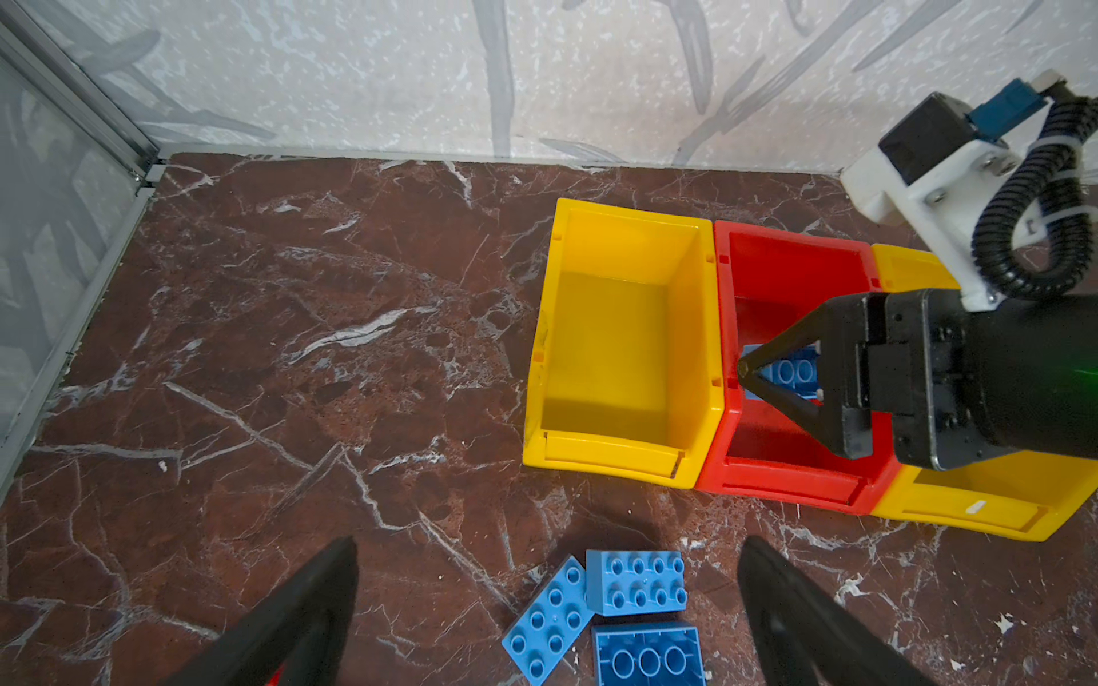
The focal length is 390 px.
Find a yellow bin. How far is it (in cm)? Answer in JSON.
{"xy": [627, 391], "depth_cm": 31.7}
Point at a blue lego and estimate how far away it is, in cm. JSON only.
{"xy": [635, 579], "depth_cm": 23.9}
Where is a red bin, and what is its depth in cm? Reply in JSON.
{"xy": [779, 270], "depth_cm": 31.9}
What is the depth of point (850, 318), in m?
0.175
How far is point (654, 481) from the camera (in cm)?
26.5
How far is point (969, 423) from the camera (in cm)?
15.3
